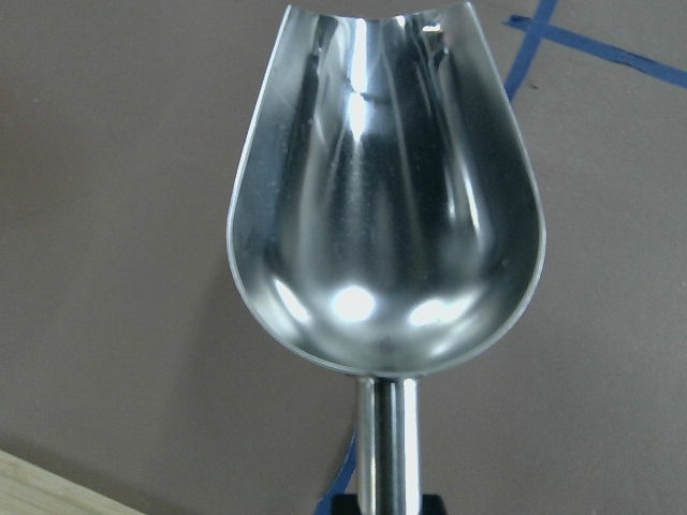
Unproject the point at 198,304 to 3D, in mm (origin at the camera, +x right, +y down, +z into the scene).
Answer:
(-85, 28, 287)

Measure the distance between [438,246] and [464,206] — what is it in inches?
0.66

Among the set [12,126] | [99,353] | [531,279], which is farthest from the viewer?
[12,126]

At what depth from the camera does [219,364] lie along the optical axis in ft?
0.919

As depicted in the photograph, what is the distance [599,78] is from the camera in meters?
0.302

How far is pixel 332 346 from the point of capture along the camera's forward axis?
0.479 ft

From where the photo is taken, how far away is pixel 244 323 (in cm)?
28.4

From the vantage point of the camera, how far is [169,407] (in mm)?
277

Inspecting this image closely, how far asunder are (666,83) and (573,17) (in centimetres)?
6.9

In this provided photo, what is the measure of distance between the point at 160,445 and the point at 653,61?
0.368 meters

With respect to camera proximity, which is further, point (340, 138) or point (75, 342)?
point (75, 342)

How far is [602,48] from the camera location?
305 mm

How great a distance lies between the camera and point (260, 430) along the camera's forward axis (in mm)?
272

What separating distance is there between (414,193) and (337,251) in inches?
1.30

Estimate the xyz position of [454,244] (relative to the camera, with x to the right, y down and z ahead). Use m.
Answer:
(0.035, -0.004, 0.160)

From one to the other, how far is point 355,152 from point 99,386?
210 mm

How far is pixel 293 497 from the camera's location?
10.46 inches

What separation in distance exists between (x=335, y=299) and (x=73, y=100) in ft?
0.848

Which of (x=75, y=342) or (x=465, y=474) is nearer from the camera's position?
(x=465, y=474)

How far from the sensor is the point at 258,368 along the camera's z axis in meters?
0.279

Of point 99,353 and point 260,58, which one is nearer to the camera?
point 99,353

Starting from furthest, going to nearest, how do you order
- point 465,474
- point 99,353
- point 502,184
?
point 99,353, point 465,474, point 502,184

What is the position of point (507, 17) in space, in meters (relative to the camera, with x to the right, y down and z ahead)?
(0.102, -0.150, 0.312)
